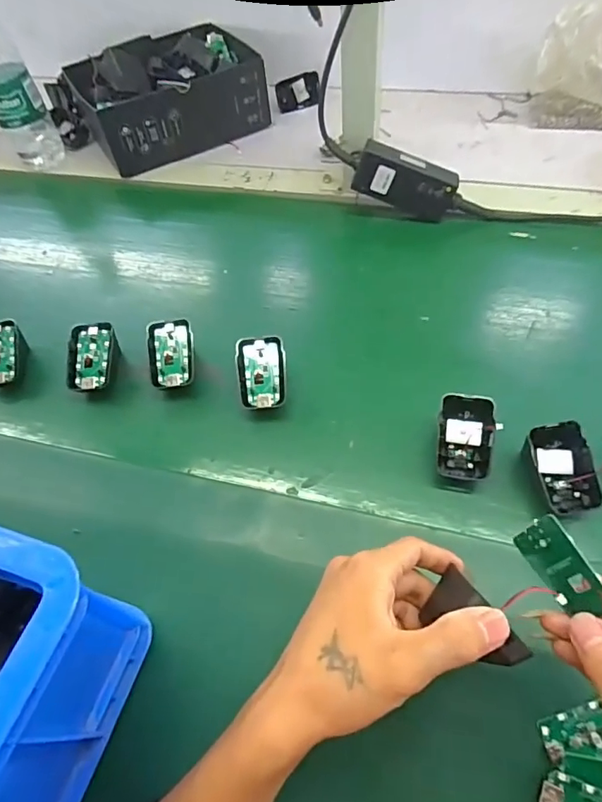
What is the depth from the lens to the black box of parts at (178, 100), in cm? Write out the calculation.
Edges: (85, 122), (263, 59)
True size across the view ≈ 27.2 cm
Size in pixels = √((263 − 85)² + (122 − 59)²) = 189 px
Focal length ≈ 490 px
Depth = focal length × true size / size in pixels = 490 × 27.2 / 189 = 70.5 cm
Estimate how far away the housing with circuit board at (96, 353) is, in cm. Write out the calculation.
Edges: (93, 323), (93, 392)
True size across the view ≈ 6.9 cm
Size in pixels = 392 − 323 = 69 px
Depth = focal length × true size / size in pixels = 490 × 6.9 / 69 = 49.0 cm
